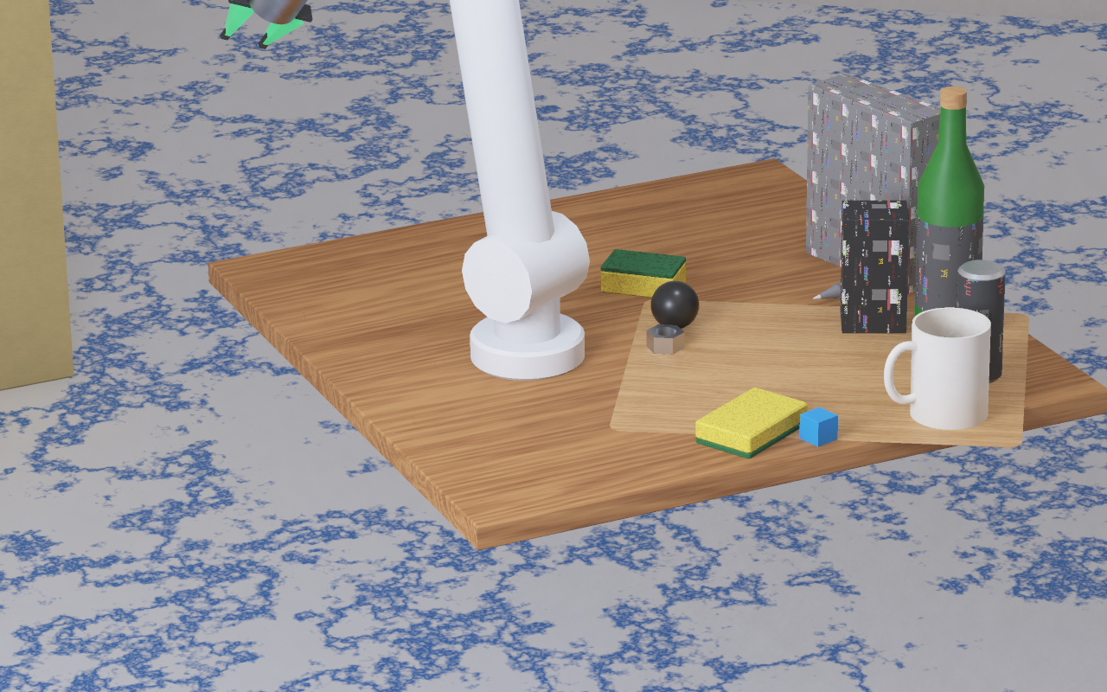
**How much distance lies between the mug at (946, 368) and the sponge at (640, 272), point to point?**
51 centimetres.

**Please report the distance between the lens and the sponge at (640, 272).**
480 centimetres.

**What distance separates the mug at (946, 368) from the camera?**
444 centimetres.

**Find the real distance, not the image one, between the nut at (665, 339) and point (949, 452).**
165 centimetres.

